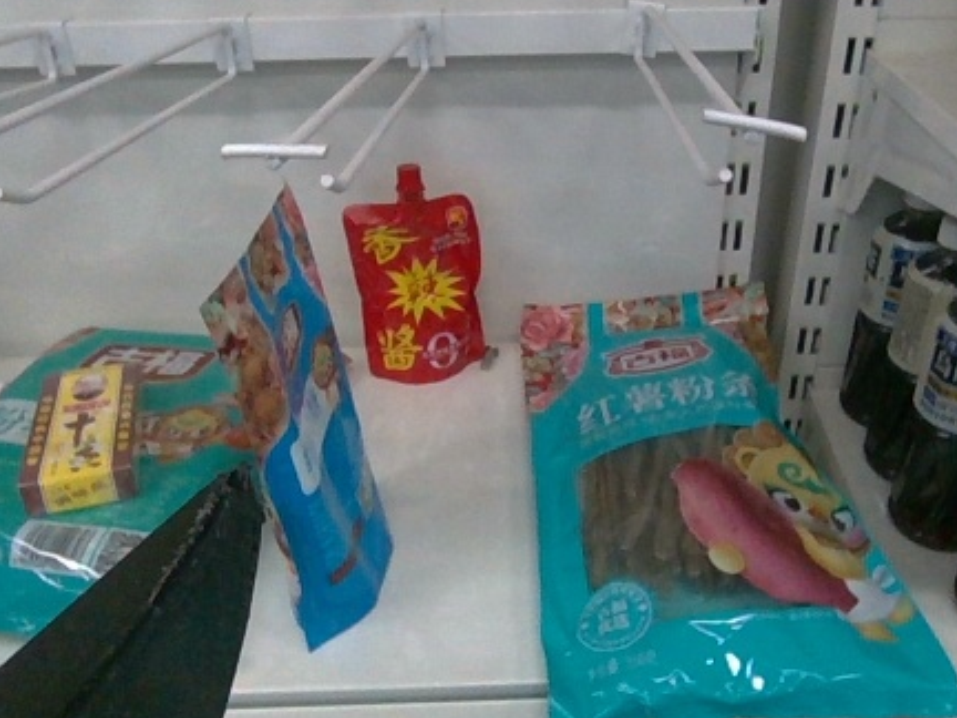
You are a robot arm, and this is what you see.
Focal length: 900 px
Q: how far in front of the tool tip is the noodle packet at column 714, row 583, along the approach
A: Something like 25.3 centimeters.
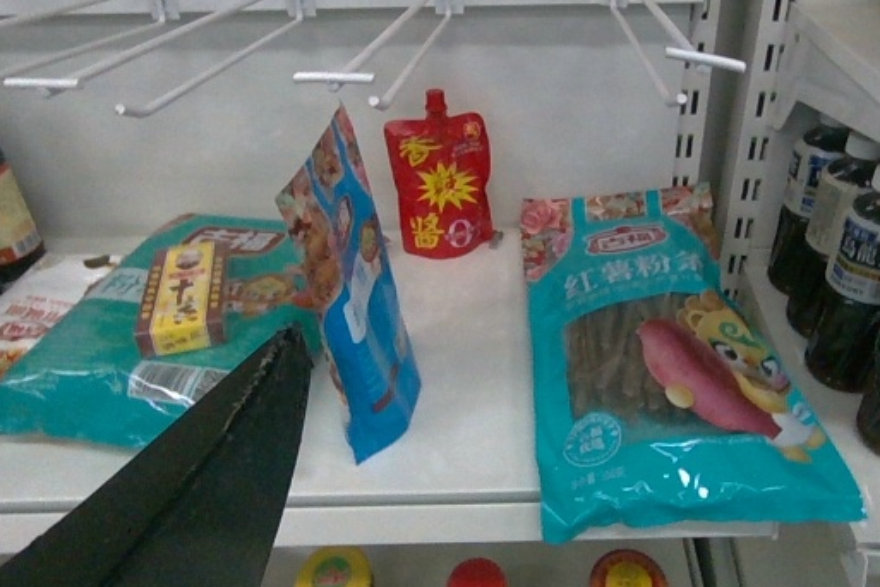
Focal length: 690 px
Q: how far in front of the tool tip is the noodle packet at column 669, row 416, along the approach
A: Something like 25.3 centimeters.
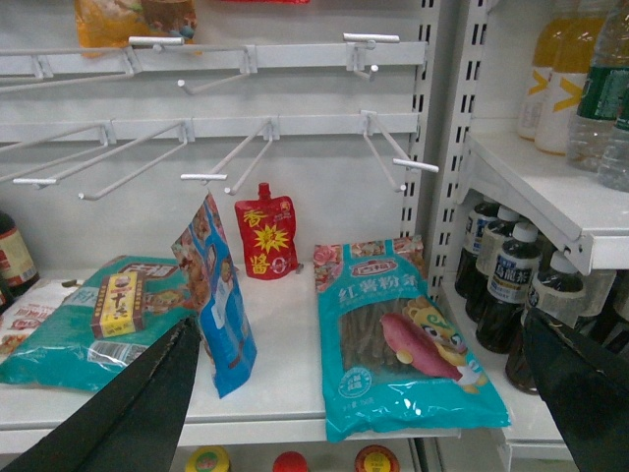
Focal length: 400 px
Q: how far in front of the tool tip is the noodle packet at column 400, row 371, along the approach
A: Something like 25.0 centimeters.
